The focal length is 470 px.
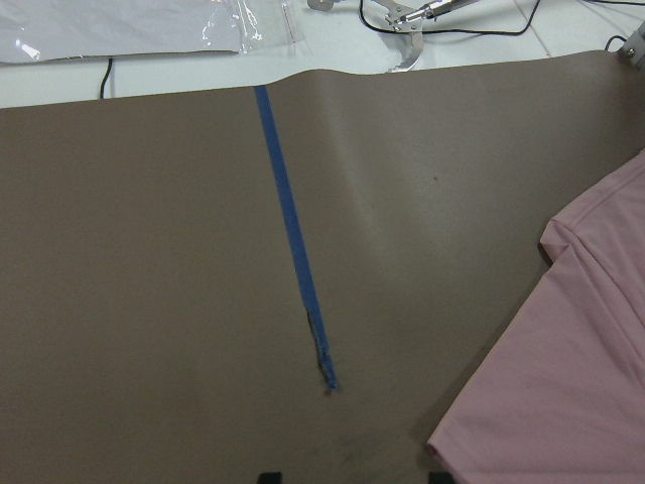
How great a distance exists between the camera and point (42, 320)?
0.29 meters

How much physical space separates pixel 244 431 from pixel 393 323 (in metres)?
0.12

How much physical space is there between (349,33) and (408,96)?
0.763 feet

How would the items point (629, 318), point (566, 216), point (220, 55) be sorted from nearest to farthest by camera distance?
point (629, 318)
point (566, 216)
point (220, 55)

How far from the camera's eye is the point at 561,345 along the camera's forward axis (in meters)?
0.32

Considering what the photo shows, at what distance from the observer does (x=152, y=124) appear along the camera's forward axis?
0.36 metres

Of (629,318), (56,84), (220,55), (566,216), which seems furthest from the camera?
(220,55)

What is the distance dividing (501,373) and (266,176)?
0.21m

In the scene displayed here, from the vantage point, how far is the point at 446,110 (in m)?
0.41

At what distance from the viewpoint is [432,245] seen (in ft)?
1.13

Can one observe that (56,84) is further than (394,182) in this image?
Yes

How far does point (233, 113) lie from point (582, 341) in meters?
0.31

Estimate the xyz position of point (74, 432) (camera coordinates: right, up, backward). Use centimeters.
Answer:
(-13.9, -10.5, -26.1)

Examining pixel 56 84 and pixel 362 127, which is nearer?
pixel 362 127

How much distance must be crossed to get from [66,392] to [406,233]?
24.2 cm

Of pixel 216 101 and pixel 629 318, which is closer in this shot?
pixel 629 318

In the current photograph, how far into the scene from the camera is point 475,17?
641 mm

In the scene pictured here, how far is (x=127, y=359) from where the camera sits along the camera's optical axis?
28.2cm

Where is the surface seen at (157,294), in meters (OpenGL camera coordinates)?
(-0.107, -0.032, -0.303)

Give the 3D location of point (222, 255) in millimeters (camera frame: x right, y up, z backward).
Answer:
(-69, -7, -320)

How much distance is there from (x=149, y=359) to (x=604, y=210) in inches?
14.06

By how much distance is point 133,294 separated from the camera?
0.30 metres

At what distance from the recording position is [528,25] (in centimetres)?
64.9
